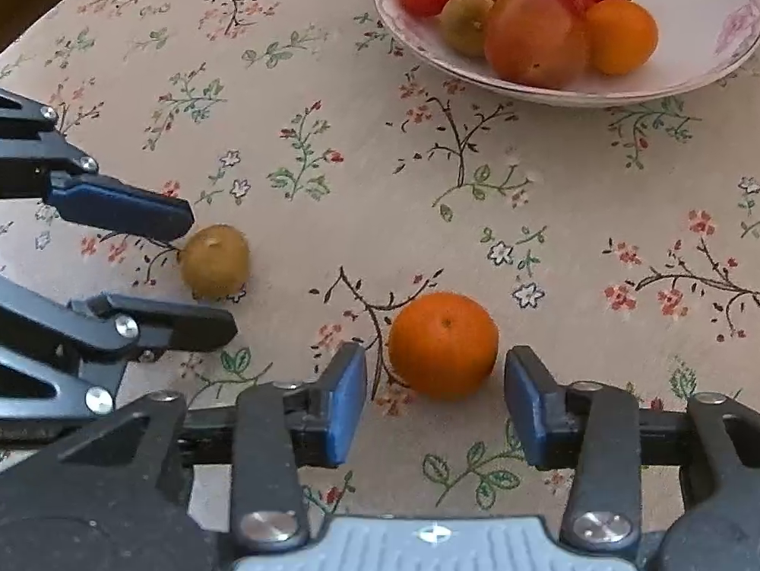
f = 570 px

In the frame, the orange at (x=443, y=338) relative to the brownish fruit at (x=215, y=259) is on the right.
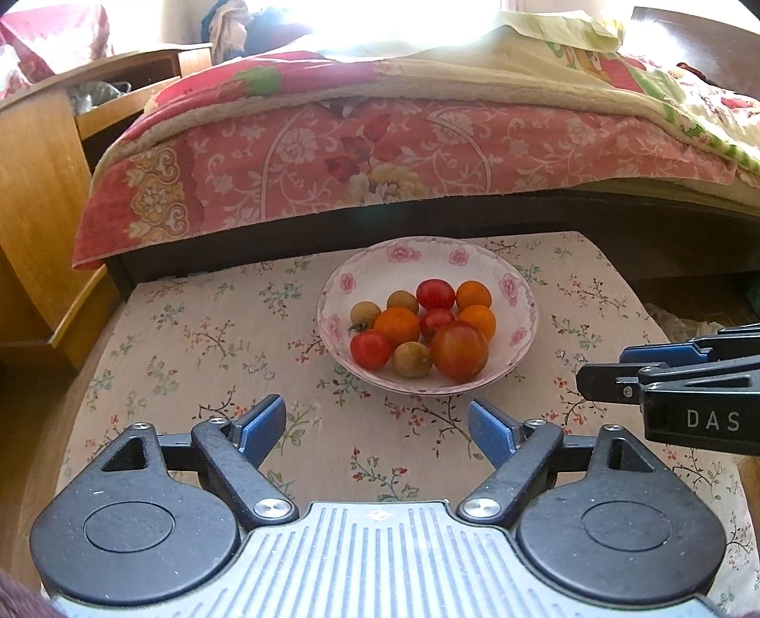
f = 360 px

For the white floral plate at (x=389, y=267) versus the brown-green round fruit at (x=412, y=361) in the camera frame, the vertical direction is up.
